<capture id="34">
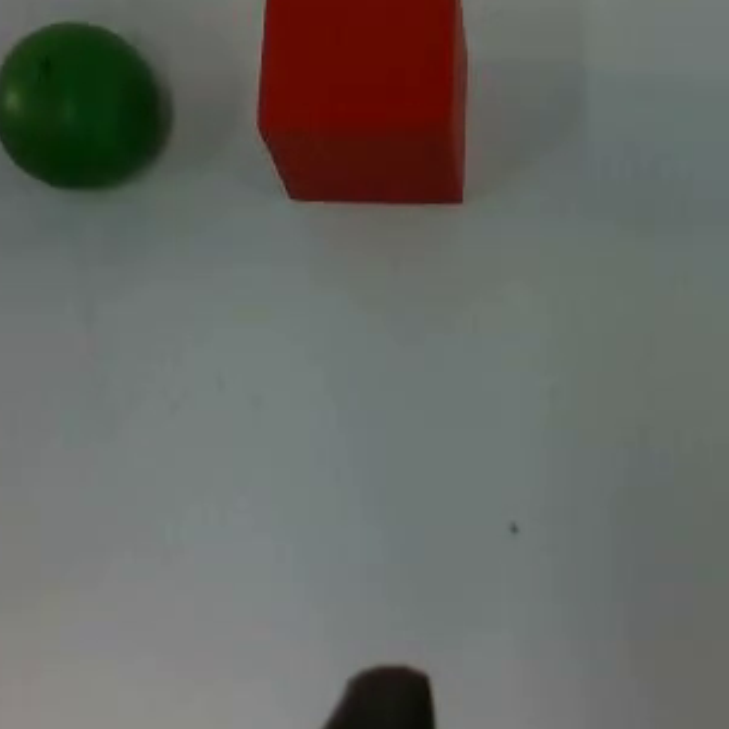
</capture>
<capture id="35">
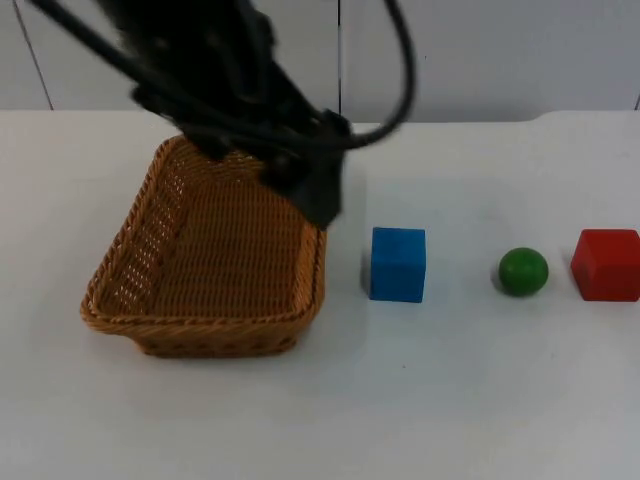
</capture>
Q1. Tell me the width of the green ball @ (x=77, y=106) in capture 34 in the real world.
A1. 45 millimeters

